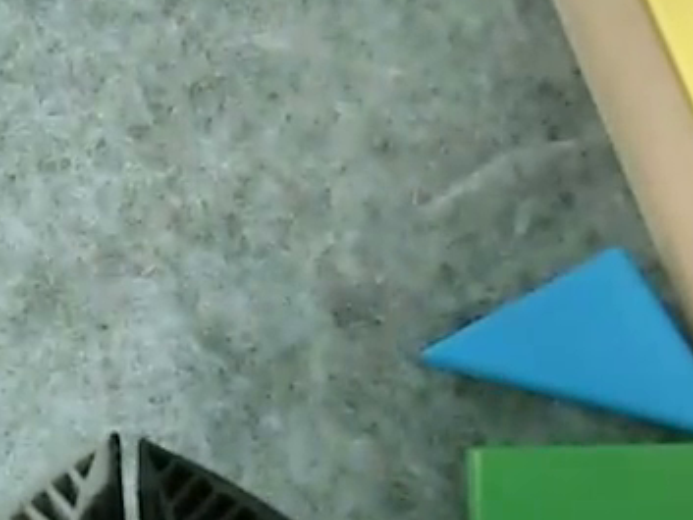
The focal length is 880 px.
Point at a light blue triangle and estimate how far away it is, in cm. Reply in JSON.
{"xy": [591, 354], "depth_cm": 13.3}
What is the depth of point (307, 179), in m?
0.154
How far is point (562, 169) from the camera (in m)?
0.144
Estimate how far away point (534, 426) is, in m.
0.139
